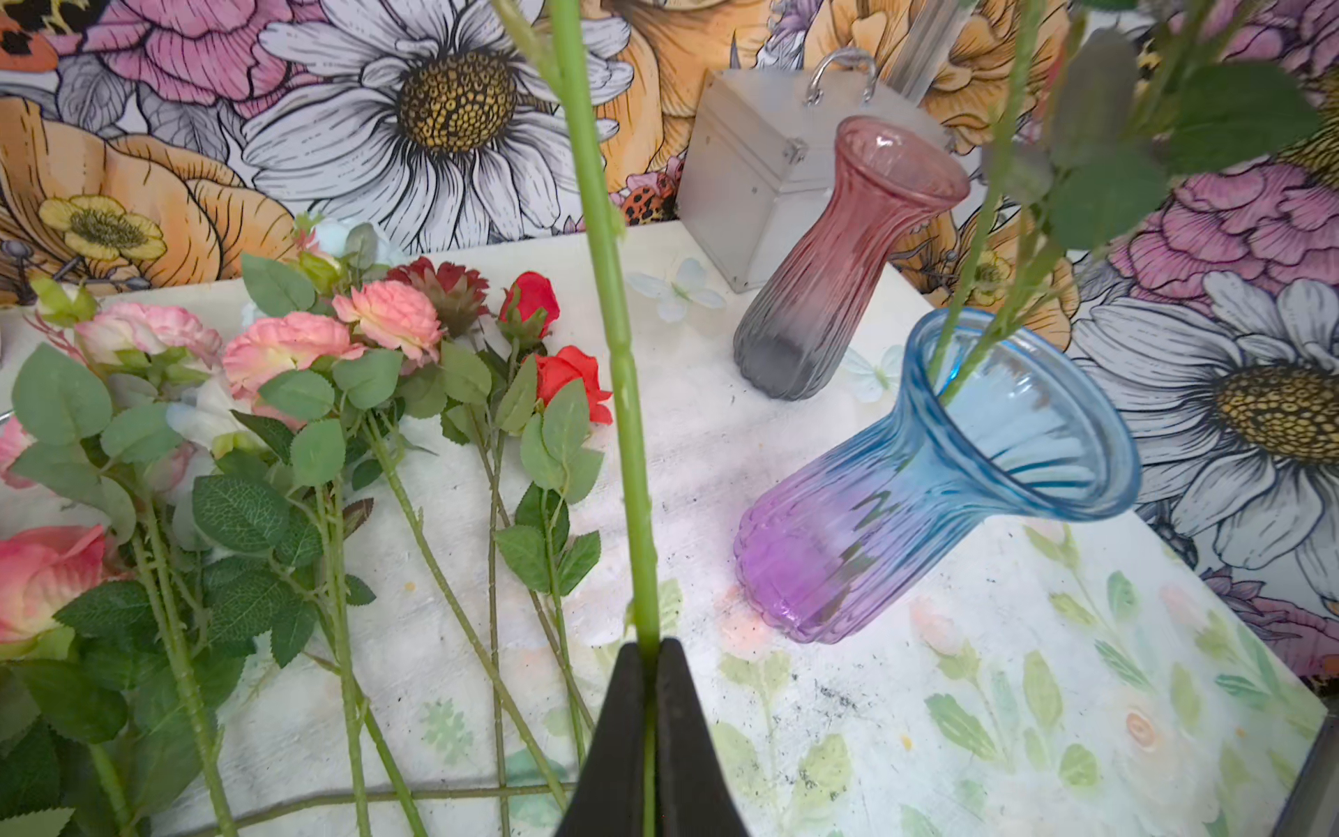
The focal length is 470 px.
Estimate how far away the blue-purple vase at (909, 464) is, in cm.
26.1
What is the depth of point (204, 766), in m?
0.232
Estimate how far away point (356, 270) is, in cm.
38.3
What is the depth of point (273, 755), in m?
0.251
